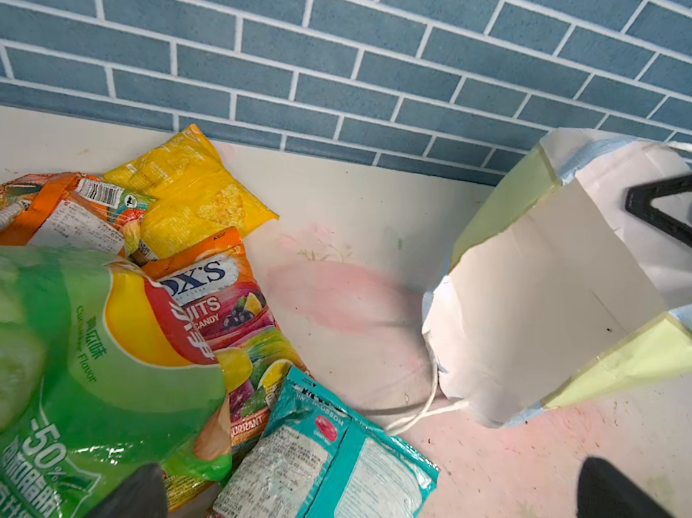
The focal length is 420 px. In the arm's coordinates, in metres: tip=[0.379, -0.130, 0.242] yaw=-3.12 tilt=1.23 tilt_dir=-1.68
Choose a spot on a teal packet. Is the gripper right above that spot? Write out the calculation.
Teal packet: at (321, 501)
Going straight down, the gripper lands: below the image
Offset right in the image: about 0.035 m
Offset up in the image: about 0.034 m
Image right, in the arm's axes = (cos(yaw), sin(yaw)) = (cos(-3.12), sin(-3.12)) = (-1.000, -0.022)
Image up, in the arm's axes = (-sin(yaw), cos(yaw)) = (0.022, -1.000)
Move = offset right * image right + offset up * image up = 0.035 * (-1.000, -0.022) + 0.034 * (0.022, -1.000) = (-0.034, -0.035) m
Target = tip + move = (0.379, -0.130) + (-0.034, -0.035) = (0.345, -0.165) m
Distance to move = sqrt((-0.034)^2 + (-0.035)^2) = 0.049 m
Lined up (within 0.02 m)? 0.049 >= 0.02, so no
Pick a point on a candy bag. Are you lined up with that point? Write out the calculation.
Candy bag: at (205, 204)
Going straight down, the gripper lands: below the image
Offset right in the image: about -0.083 m
Offset up in the image: about 0.250 m
Image right, in the arm's axes = (cos(yaw), sin(yaw)) = (cos(-3.12), sin(-3.12)) = (-1.000, -0.022)
Image up, in the arm's axes = (-sin(yaw), cos(yaw)) = (0.022, -1.000)
Move = offset right * image right + offset up * image up = -0.083 * (-1.000, -0.022) + 0.250 * (0.022, -1.000) = (0.089, -0.248) m
Target = tip + move = (0.379, -0.130) + (0.089, -0.248) = (0.468, -0.378) m
Distance to move = sqrt(0.089^2 + (-0.248)^2) = 0.263 m
Lined up (within 0.02 m)? 0.263 >= 0.02, so no
